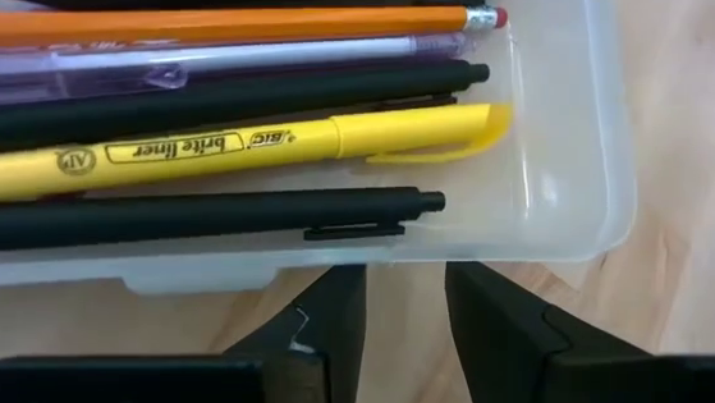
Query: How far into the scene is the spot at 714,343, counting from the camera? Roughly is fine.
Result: 16 cm
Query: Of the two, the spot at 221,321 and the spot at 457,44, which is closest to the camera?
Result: the spot at 221,321
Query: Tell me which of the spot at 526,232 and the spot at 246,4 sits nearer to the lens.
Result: the spot at 246,4
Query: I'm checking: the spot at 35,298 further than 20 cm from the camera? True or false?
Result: false
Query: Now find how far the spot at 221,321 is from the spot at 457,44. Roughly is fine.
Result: 12 cm
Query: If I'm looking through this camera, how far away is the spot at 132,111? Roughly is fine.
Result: 11 cm
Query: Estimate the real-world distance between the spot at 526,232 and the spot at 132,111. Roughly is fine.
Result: 13 cm
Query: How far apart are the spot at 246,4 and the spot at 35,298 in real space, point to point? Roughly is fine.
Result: 10 cm
